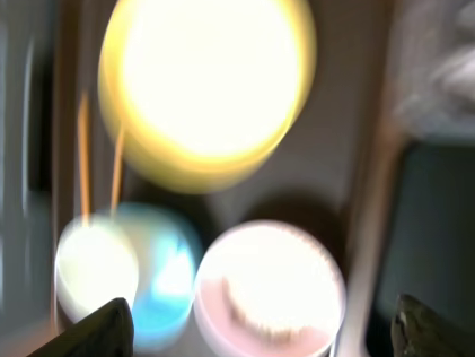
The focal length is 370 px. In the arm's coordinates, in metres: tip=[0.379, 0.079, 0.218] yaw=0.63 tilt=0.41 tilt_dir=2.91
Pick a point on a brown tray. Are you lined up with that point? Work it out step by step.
Brown tray: at (301, 190)
Where the gripper would land: (328, 203)
Offset right in the image: about -0.022 m
Offset up in the image: about 0.010 m
Image right, in the arm's axes = (cos(yaw), sin(yaw)) = (cos(0.63), sin(0.63)) = (0.808, 0.589)
Image up, in the arm's axes = (-sin(yaw), cos(yaw)) = (-0.589, 0.808)
Move = offset right * image right + offset up * image up = -0.022 * (0.808, 0.589) + 0.010 * (-0.589, 0.808) = (-0.024, -0.005) m
Goal = tip + move = (0.379, 0.079) + (-0.024, -0.005) = (0.355, 0.074) m
Length of the move = sqrt((-0.024)^2 + (-0.005)^2) = 0.025 m
Lined up (within 0.02 m)? 0.025 >= 0.02, so no
